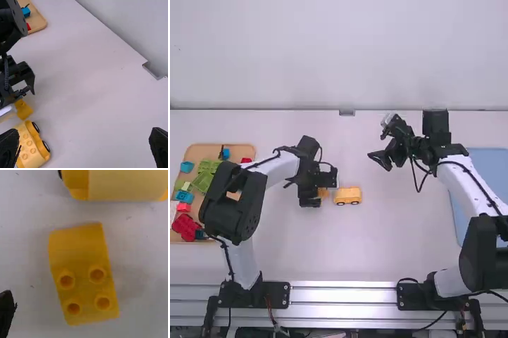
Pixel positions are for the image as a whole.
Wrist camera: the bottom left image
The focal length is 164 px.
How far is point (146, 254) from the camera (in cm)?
10.7
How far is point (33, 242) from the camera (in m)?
0.104
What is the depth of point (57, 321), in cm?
11.7
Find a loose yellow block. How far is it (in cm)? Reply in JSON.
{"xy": [82, 272], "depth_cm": 8.7}
